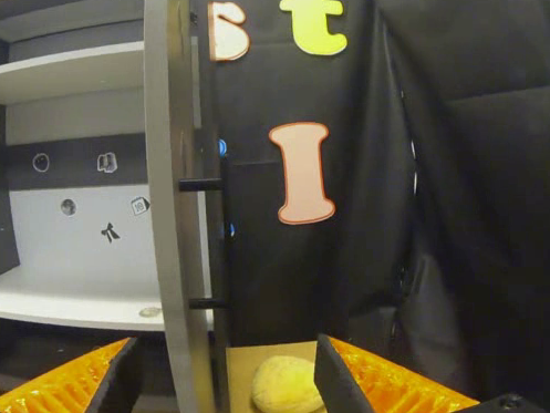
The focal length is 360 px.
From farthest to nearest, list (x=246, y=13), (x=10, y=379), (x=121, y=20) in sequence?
(x=246, y=13), (x=121, y=20), (x=10, y=379)

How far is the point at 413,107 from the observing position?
3.062ft

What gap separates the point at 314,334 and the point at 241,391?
1.212ft

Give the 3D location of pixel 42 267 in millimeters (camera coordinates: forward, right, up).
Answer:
(695, -538, -169)

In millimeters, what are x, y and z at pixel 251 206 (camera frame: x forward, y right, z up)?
(938, -61, 0)

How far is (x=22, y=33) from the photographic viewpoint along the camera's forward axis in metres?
0.540

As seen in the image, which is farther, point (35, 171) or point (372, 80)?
point (372, 80)

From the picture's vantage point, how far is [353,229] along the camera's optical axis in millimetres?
1025

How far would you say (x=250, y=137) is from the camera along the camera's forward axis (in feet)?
3.036

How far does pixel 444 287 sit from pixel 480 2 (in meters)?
0.805

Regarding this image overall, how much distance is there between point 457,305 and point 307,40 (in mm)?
937

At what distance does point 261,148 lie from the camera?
36.78 inches

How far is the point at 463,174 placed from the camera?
74.8 centimetres

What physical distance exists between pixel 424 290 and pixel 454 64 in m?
0.683

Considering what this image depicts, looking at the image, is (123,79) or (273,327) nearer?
(123,79)

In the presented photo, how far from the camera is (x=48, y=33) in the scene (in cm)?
58.8

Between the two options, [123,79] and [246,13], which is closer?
[123,79]

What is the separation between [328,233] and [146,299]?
0.566m

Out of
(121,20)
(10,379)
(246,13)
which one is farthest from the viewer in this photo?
(246,13)

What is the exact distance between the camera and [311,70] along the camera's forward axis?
0.960 m

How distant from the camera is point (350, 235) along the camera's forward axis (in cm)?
102.8

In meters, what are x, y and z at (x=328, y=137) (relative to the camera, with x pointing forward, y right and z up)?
(0.976, 0.153, 0.216)

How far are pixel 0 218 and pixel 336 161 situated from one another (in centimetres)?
88.1
